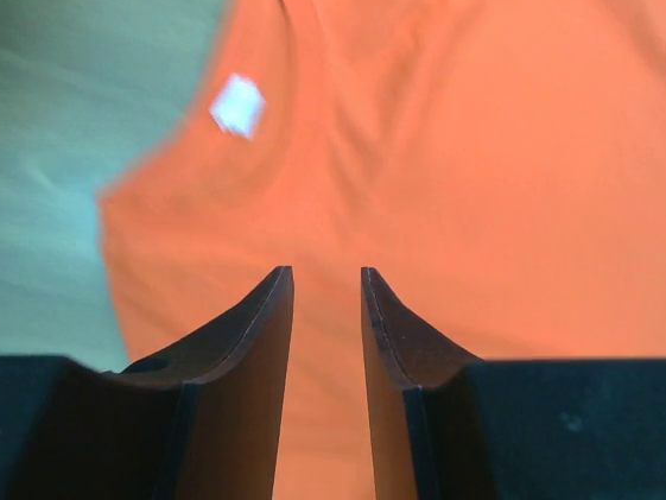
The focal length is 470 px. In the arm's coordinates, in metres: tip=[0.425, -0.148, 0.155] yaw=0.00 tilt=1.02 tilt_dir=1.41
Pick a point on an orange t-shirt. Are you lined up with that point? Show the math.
Orange t-shirt: at (488, 128)
Going straight down, the gripper lands at: (276, 279)
Offset right in the image ≈ 0.142 m
Offset up in the image ≈ 0.102 m
Image right, in the arm's axes = (cos(yaw), sin(yaw)) = (cos(0.00), sin(0.00)) = (1.000, 0.000)
Image up, in the arm's axes = (-sin(yaw), cos(yaw)) = (0.000, 1.000)
Move = offset right * image right + offset up * image up = 0.142 * (1.000, 0.000) + 0.102 * (0.000, 1.000) = (0.142, 0.102) m
Goal = tip + move = (0.425, -0.148) + (0.142, 0.102) = (0.567, -0.046) m
Length of the move = sqrt(0.142^2 + 0.102^2) = 0.175 m
Lined up (within 0.02 m)? 0.175 >= 0.02, so no
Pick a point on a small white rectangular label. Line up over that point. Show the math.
Small white rectangular label: at (238, 107)
Going straight down, the gripper lands at: (276, 279)
Offset right in the image ≈ -0.025 m
Offset up in the image ≈ 0.102 m
Image right, in the arm's axes = (cos(yaw), sin(yaw)) = (cos(0.00), sin(0.00)) = (1.000, 0.000)
Image up, in the arm's axes = (-sin(yaw), cos(yaw)) = (0.000, 1.000)
Move = offset right * image right + offset up * image up = -0.025 * (1.000, 0.000) + 0.102 * (0.000, 1.000) = (-0.025, 0.102) m
Goal = tip + move = (0.425, -0.148) + (-0.025, 0.102) = (0.400, -0.046) m
Length of the move = sqrt((-0.025)^2 + 0.102^2) = 0.105 m
Lined up to begin with (within 0.02 m)? 0.105 >= 0.02, so no
